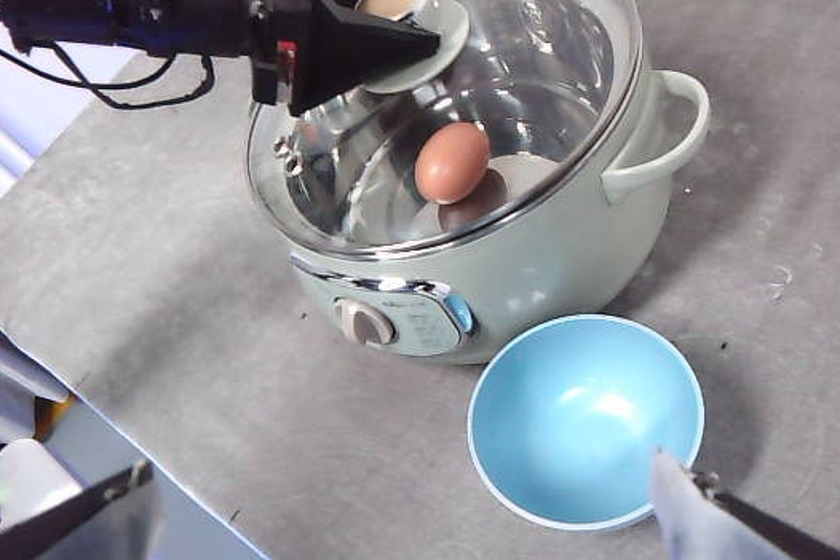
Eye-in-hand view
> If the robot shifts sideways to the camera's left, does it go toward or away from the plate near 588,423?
away from
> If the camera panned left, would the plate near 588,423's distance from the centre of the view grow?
yes
